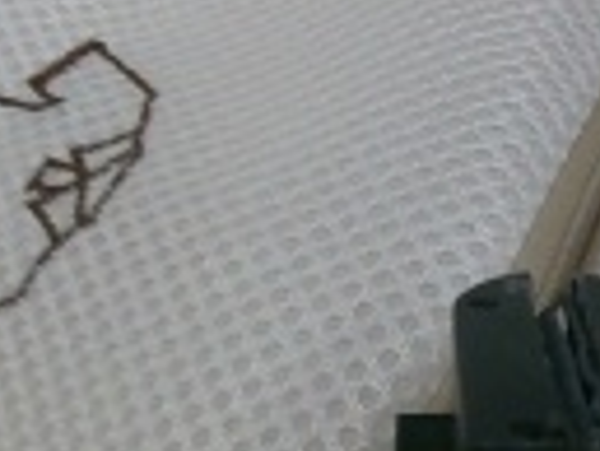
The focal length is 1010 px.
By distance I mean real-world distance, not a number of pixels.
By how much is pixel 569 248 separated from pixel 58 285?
83 millimetres

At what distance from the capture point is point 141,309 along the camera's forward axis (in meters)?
0.165

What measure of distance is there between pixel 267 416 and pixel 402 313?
0.026m

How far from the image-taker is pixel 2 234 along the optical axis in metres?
0.175

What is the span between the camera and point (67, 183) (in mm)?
180

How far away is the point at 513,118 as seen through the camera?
179 mm

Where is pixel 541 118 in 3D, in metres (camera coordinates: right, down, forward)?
(0.043, -0.019, 0.178)

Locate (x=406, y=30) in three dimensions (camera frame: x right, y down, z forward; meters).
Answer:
(0.021, -0.037, 0.193)

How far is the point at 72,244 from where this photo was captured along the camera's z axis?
0.173 meters

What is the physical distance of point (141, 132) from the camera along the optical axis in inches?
7.29

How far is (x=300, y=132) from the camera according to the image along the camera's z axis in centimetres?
18.2

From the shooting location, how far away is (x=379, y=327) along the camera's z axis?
155 mm

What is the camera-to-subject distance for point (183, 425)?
152 mm

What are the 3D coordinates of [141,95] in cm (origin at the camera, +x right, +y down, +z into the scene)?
(-2.7, -2.3, 19.0)

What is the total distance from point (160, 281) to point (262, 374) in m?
0.025
